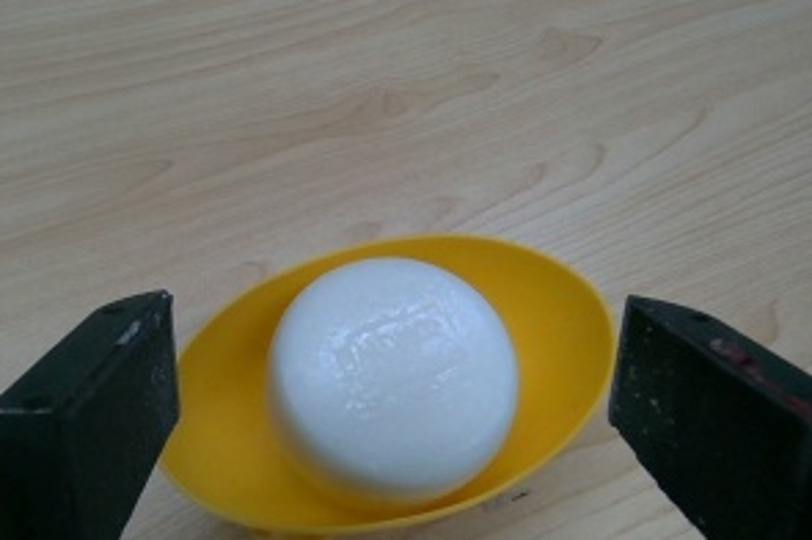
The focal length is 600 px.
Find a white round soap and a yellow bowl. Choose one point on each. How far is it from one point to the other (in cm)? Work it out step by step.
White round soap: at (394, 365), depth ~ 14.7 cm
Yellow bowl: at (224, 461), depth ~ 15.8 cm
Offset in the image plane ~ 5.1 cm
Depth offset = 15.8 - 14.7 = 1.1 cm
Distance = sqrt(offset in the image plane**2 + depth offset**2) = sqrt(5.1**2 + 1.1**2) = 5.2 cm
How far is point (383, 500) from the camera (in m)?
0.140
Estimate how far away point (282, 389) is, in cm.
14.4
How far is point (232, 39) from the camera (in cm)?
29.0
